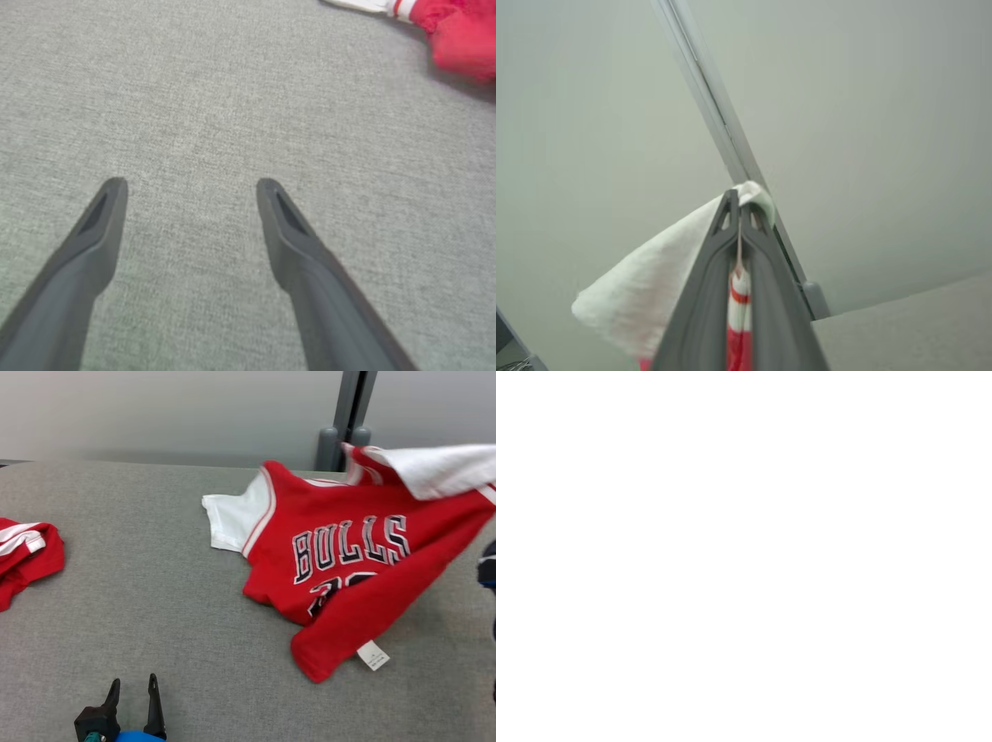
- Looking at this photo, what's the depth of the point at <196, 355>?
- 0.106 metres
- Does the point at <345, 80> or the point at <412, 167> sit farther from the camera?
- The point at <345, 80>
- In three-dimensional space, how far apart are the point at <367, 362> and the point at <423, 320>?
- 0.077 metres
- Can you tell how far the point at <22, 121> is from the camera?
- 0.139 metres
